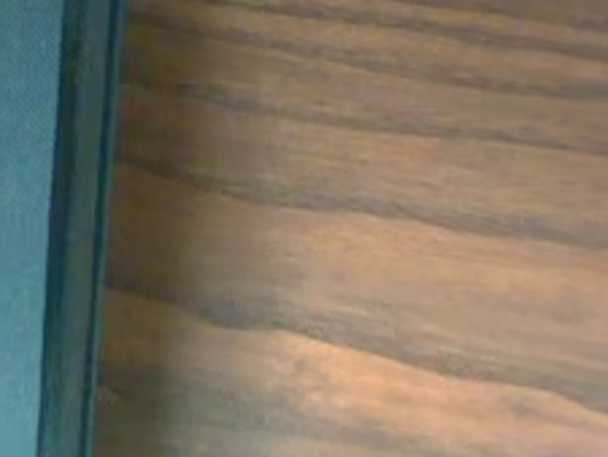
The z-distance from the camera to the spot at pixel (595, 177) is 0.189 metres.
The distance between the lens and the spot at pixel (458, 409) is 0.193 metres.
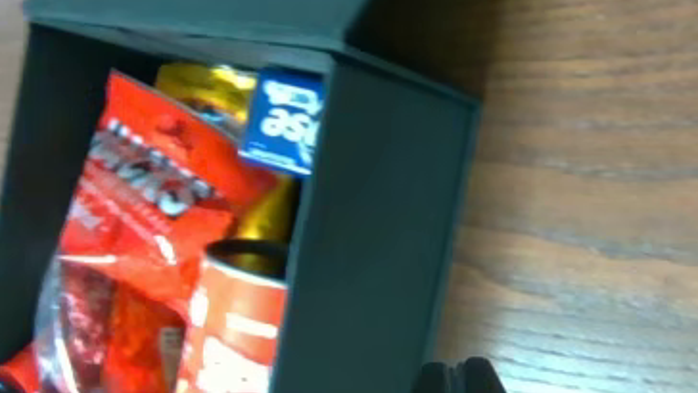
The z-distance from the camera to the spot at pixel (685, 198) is 0.183 metres.
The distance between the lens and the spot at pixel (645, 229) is 0.191 metres.
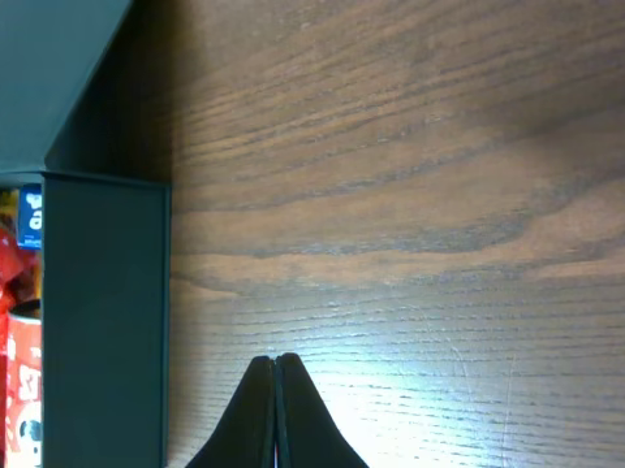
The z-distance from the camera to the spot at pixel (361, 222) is 0.203 metres.
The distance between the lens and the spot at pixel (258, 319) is 0.227 metres.
